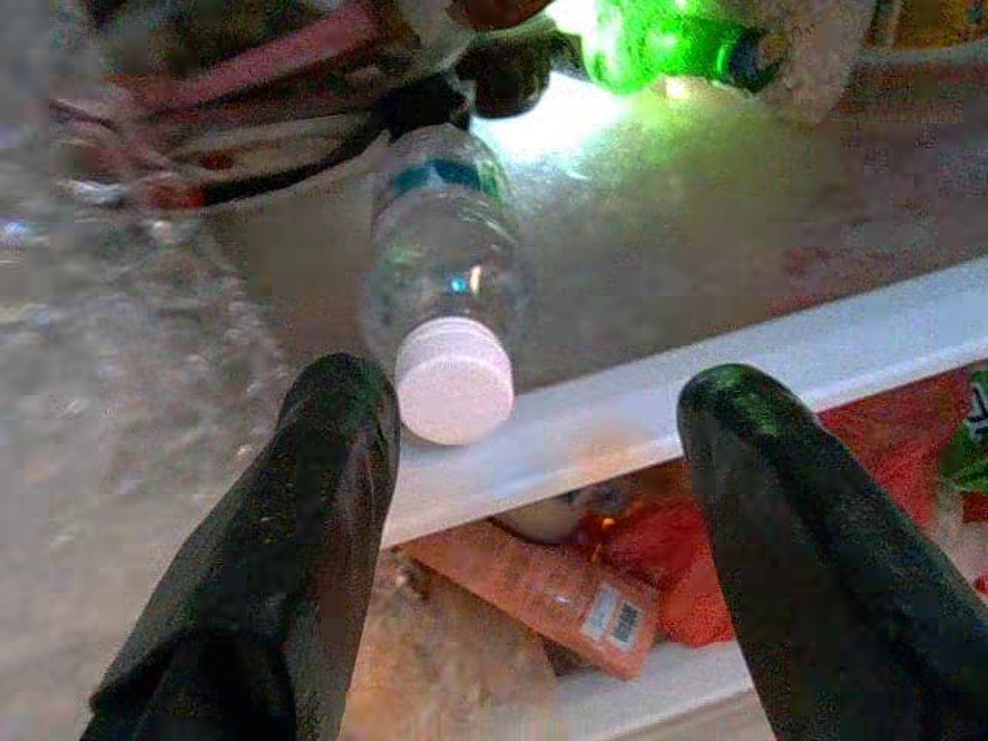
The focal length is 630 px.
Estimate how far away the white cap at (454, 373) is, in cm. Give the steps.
True size ≈ 3.1 cm
Opposite edges: (454, 318), (454, 443)
Size in pixels = 443 - 318 = 125 px
Distance = focal length * true size / size in pixels = 630 * 3.1 / 125 = 15.6 cm
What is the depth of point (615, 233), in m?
0.25
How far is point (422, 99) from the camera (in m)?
0.30
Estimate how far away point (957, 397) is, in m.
0.27
